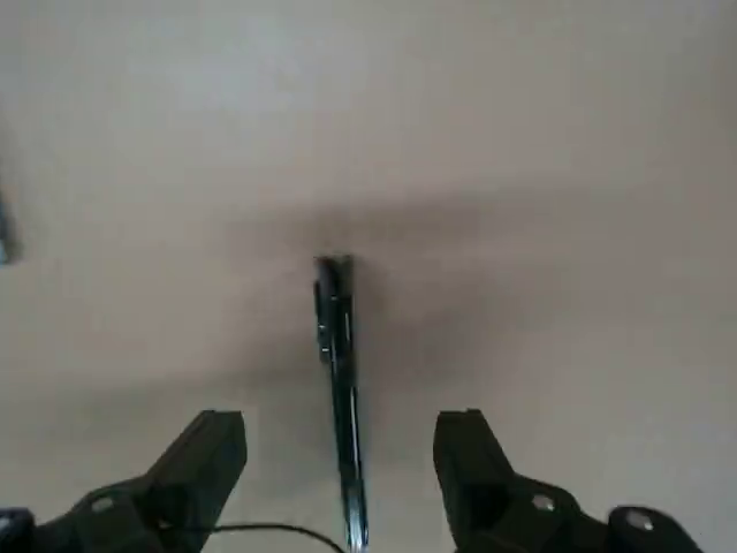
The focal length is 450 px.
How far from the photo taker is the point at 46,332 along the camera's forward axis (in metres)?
0.268

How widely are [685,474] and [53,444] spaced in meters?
0.470

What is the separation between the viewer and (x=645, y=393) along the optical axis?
326 mm

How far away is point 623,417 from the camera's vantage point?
0.331 m

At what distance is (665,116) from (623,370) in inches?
6.73

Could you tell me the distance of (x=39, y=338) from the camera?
26.9 centimetres

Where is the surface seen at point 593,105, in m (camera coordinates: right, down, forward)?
(0.129, -0.103, 0.257)

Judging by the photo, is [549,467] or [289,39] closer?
[289,39]

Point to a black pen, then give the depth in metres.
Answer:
(336, 380), 0.275 metres

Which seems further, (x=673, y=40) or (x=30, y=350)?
(x=30, y=350)

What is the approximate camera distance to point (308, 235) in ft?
0.870

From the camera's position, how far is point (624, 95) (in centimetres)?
25.7

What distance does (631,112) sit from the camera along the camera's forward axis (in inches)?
10.26

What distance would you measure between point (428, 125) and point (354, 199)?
2.36 inches

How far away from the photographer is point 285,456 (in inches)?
12.33

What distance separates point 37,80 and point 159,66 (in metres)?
0.062

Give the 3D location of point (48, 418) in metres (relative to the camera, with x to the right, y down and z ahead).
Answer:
(-0.209, 0.089, 0.286)

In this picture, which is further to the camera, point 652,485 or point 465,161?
point 652,485
